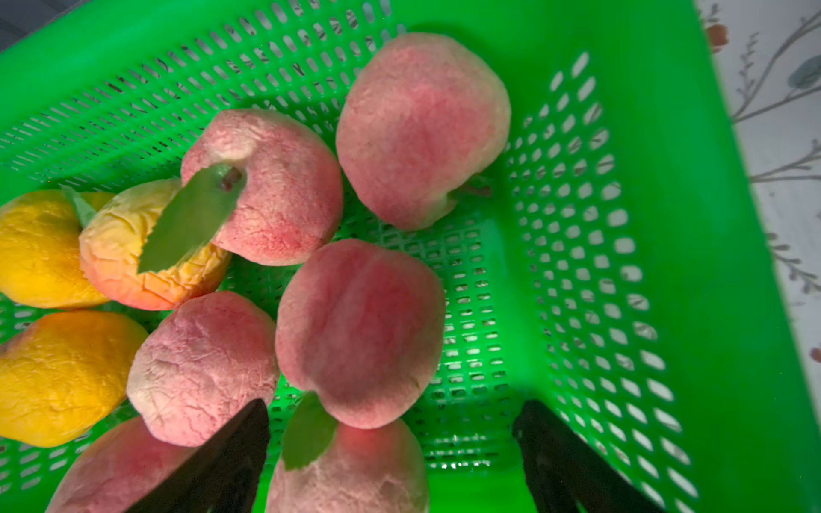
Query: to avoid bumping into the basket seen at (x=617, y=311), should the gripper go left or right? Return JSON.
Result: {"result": "left"}
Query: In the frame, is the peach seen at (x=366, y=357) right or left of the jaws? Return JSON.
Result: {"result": "left"}
